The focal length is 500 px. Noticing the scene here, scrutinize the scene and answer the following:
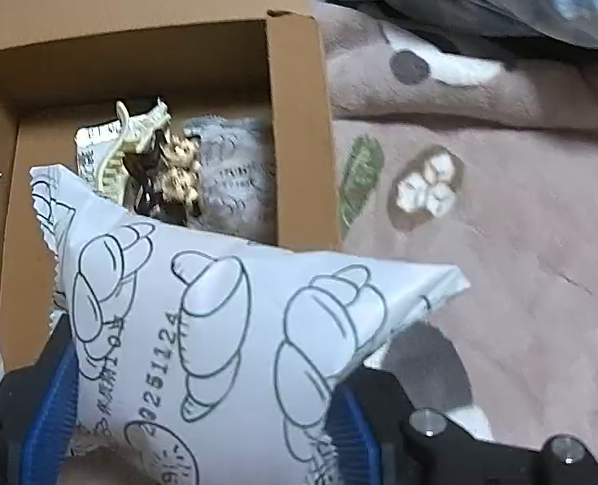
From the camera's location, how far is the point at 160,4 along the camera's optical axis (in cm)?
27.1

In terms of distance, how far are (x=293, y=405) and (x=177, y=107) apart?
0.931 feet

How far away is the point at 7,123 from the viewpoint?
0.315 m

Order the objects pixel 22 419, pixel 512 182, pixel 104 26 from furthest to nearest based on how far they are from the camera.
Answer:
pixel 512 182
pixel 104 26
pixel 22 419

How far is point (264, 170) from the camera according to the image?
28.8cm

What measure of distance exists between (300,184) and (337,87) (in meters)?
0.133

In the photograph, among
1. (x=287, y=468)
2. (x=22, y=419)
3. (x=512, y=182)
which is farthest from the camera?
(x=512, y=182)

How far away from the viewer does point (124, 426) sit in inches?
4.09

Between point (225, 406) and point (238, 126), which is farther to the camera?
point (238, 126)

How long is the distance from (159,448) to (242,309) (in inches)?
1.47

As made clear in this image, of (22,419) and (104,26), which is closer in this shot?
(22,419)

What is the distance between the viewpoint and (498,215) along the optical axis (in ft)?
1.105

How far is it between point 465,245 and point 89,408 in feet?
0.930

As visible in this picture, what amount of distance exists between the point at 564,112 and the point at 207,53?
0.270 meters

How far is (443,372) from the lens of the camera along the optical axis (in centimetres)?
31.7

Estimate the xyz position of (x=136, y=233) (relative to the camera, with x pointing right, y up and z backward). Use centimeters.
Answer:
(-3.9, 0.2, -11.7)

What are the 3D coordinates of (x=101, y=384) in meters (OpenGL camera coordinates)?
(-0.044, -0.034, -0.106)

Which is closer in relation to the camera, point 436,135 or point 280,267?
point 280,267

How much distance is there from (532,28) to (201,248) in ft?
1.063

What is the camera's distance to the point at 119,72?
11.97 inches

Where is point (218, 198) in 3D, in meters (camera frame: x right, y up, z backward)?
(-0.046, 0.025, -0.285)

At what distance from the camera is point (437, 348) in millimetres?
319

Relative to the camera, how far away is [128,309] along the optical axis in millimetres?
107
